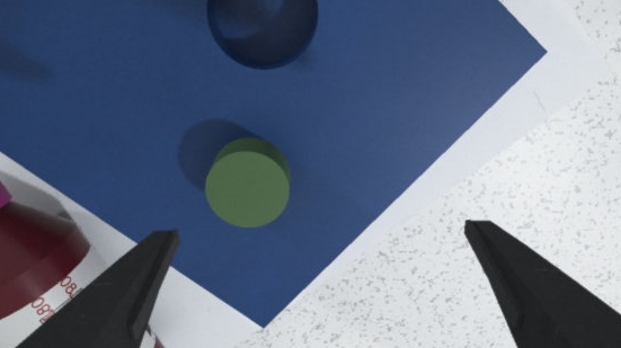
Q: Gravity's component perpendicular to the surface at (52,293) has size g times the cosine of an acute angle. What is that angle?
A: Approx. 47°.
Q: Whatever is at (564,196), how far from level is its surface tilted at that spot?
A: Approx. 0°.
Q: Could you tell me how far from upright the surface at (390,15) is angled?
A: Approx. 90°.
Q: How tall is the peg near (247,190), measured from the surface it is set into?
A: Approx. 1.5 cm.
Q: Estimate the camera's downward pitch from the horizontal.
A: Approx. 68°.
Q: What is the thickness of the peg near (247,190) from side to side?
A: Approx. 3.0 cm.
